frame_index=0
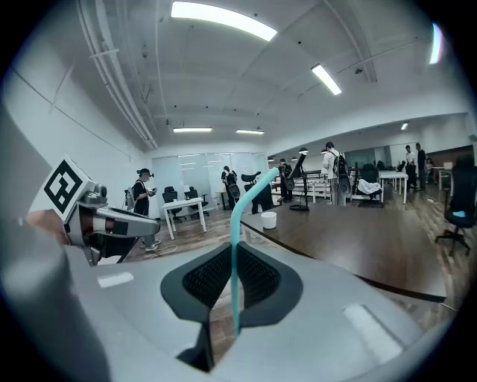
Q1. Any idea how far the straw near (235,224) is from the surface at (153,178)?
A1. 4.64 meters

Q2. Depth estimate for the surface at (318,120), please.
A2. 2.89 meters

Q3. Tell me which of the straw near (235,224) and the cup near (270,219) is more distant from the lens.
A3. The cup

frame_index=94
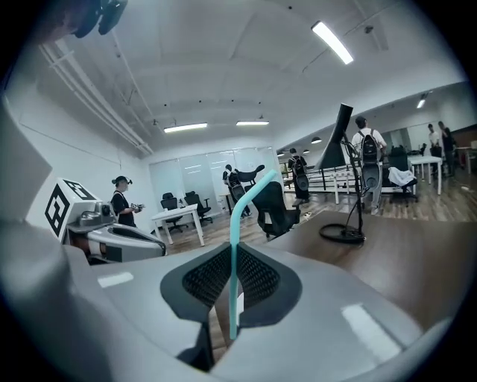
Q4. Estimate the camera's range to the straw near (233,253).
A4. 0.10 meters

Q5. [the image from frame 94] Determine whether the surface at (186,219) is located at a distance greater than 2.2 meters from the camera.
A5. Yep

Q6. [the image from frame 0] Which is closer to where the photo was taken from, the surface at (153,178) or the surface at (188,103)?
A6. The surface at (188,103)

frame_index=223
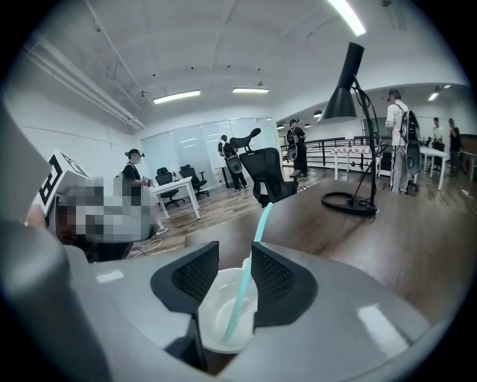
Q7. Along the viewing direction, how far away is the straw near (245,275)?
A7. 0.12 meters

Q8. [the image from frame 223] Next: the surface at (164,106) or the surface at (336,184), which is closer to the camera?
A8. The surface at (336,184)

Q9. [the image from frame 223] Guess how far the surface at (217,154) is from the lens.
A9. 3.81 meters

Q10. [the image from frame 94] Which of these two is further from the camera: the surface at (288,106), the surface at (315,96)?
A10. The surface at (288,106)

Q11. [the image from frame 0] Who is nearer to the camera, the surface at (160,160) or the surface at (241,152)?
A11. The surface at (160,160)

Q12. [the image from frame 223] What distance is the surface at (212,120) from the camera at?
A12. 3.50 meters

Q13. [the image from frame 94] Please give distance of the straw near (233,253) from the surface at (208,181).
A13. 3.99 meters

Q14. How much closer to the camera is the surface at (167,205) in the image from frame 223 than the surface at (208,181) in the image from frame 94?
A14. 0.81 meters

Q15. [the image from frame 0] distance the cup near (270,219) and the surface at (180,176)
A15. 4.11 meters

